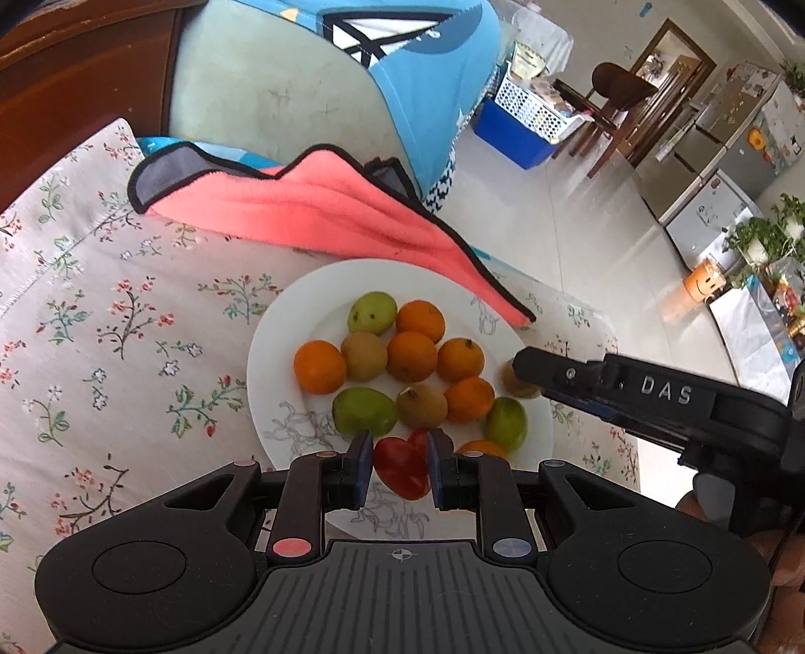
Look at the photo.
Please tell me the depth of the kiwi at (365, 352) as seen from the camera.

20.8 cm

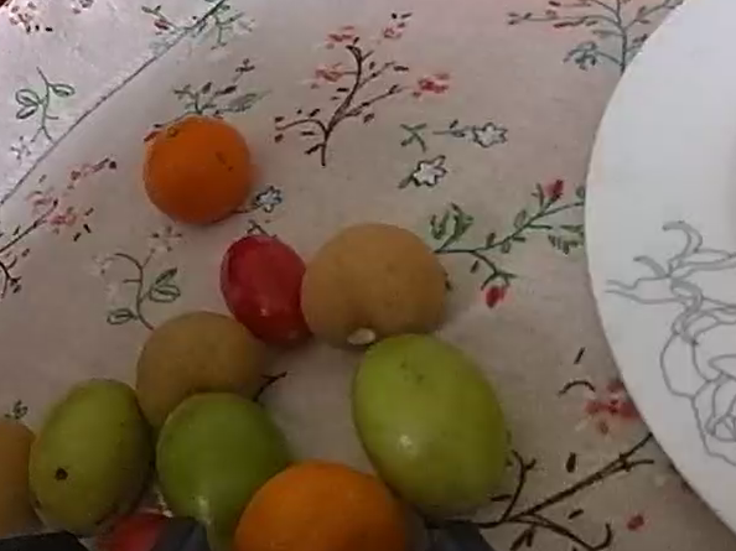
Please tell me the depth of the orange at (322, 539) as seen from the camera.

15.2 cm

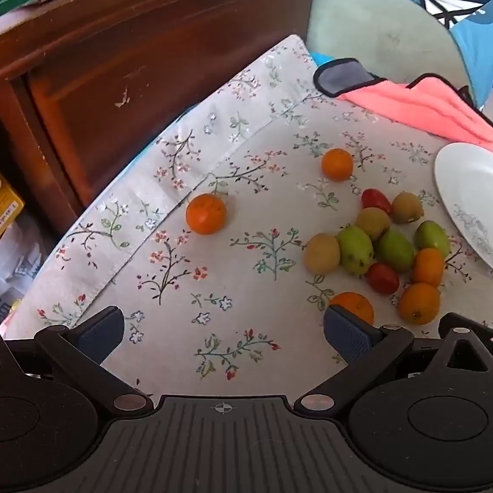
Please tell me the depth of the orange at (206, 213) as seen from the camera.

23.3 cm

